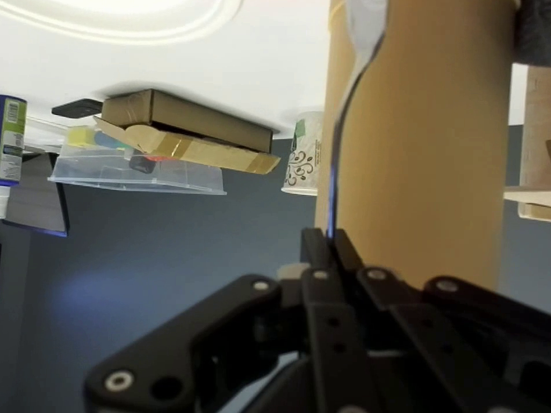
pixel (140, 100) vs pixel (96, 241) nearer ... pixel (140, 100)
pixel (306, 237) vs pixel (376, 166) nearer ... pixel (306, 237)
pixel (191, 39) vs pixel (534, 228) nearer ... pixel (191, 39)
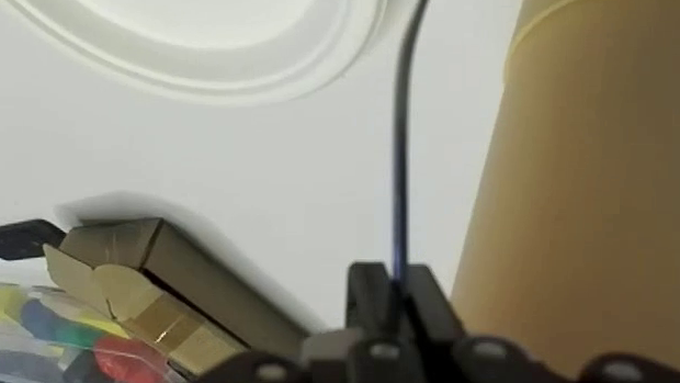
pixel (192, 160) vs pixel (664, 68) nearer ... pixel (664, 68)
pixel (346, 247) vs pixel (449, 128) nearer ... pixel (449, 128)
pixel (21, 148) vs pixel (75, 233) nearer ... pixel (21, 148)
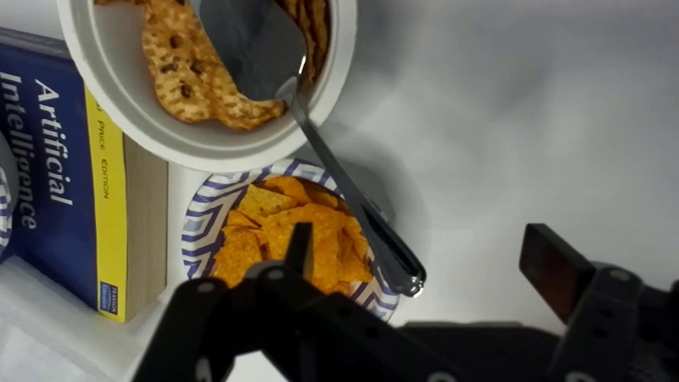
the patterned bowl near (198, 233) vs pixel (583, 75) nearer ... pixel (583, 75)
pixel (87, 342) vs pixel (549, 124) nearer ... pixel (549, 124)
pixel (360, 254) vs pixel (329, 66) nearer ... pixel (329, 66)
